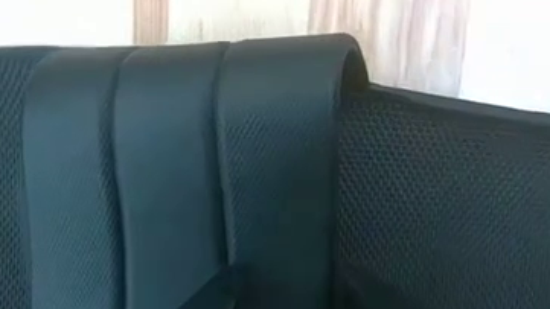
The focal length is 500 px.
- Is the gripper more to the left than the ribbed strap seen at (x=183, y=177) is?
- nope
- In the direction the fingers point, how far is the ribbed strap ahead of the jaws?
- roughly 1.0 cm
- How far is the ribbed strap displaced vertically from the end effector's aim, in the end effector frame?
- up: 2.0 cm
